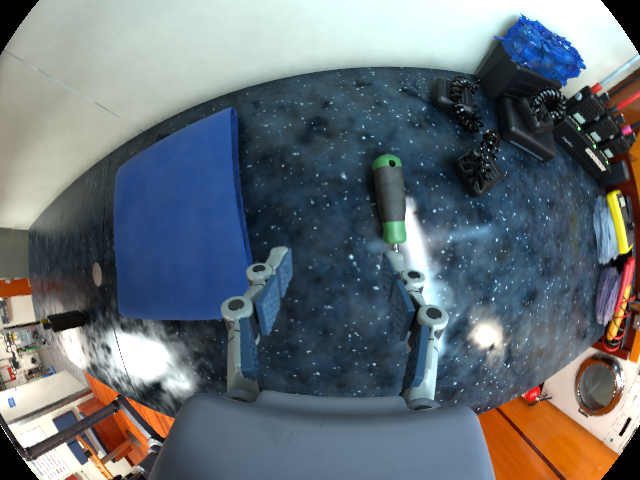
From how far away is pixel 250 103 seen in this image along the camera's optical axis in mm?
283

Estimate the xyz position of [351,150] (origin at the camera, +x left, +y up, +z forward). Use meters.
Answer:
(-0.040, 0.113, 0.263)

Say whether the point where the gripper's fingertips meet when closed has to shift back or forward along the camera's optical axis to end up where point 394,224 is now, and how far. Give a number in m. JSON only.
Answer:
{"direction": "forward", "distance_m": 0.092}

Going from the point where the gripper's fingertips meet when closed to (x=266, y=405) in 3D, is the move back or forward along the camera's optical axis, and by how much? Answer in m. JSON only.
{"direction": "back", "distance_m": 0.095}

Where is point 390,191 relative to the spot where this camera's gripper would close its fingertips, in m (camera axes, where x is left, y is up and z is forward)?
(-0.065, 0.074, 0.089)

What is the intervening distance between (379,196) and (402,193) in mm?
26

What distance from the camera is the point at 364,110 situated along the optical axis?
0.867 ft

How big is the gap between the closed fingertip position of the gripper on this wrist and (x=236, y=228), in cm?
16.0

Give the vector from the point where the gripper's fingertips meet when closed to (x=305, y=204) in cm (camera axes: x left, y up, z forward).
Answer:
(2.8, 6.5, 12.8)

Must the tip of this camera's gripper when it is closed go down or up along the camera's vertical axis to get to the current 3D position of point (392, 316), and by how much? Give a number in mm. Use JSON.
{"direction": "down", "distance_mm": 19}

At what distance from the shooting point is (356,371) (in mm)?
249

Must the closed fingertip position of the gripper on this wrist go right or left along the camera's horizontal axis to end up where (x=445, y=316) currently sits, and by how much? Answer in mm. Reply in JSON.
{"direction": "right", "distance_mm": 45}

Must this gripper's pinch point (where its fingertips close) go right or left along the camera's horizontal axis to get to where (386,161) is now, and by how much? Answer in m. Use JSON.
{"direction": "right", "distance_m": 0.063}

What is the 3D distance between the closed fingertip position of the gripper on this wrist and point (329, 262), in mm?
122

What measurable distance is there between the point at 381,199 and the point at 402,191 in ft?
0.084

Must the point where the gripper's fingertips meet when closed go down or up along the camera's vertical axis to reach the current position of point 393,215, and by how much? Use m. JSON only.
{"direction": "up", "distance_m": 0.049}

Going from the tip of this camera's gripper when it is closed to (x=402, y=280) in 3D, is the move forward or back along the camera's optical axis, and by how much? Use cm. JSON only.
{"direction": "back", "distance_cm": 2.3}

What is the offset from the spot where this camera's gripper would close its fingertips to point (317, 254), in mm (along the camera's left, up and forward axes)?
(13, 5, 123)

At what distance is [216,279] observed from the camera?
25.0 cm

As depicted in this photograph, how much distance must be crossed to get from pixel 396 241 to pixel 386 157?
0.093 m
